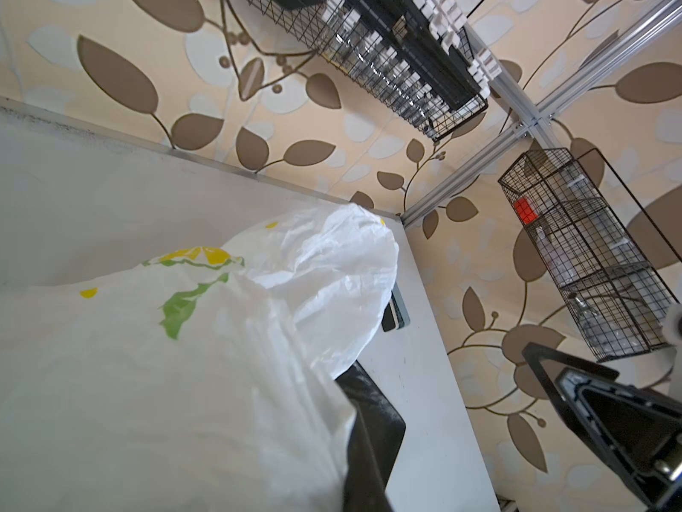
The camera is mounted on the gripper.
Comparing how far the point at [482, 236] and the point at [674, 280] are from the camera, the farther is the point at [482, 236].
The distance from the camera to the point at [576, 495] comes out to 22.8 in.
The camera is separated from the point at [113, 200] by 16.7 in.
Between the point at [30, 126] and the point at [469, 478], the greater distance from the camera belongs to the point at [469, 478].
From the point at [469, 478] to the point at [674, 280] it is 20.1 in.
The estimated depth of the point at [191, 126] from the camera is 20.3 in.
